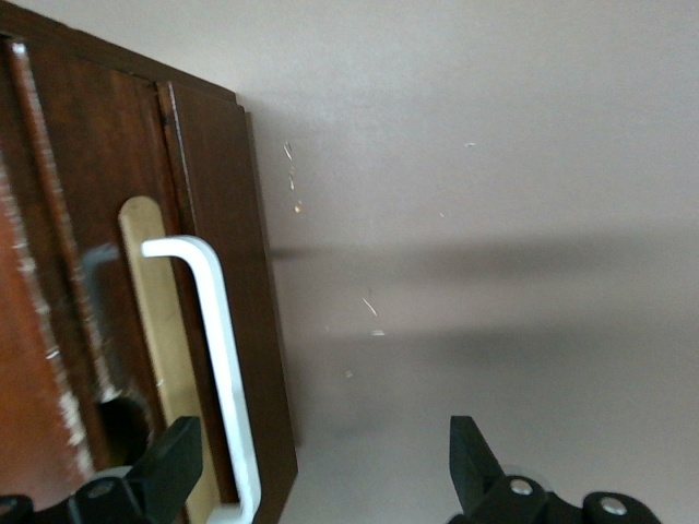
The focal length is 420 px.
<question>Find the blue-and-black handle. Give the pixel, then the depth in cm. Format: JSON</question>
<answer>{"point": null, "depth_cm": null}</answer>
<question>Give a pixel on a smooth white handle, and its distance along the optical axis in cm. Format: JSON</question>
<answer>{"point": [218, 360], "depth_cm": 21.0}</answer>
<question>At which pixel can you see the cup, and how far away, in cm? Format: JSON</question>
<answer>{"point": null, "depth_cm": null}</answer>
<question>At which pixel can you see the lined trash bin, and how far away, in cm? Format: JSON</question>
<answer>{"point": null, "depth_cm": null}</answer>
